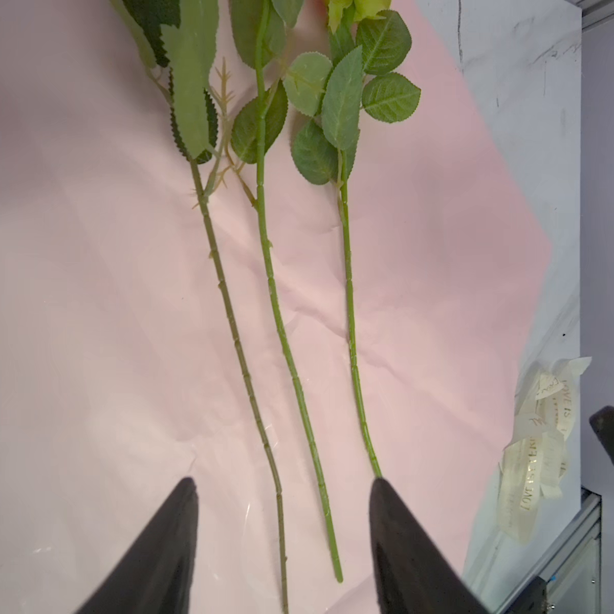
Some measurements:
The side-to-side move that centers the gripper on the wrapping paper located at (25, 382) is 13 centimetres to the left.
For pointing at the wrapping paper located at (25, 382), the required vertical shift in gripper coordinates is down.
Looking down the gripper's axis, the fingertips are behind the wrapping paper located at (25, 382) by 8 centimetres.
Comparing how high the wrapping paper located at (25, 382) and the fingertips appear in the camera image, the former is higher.
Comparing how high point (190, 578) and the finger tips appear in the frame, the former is lower.
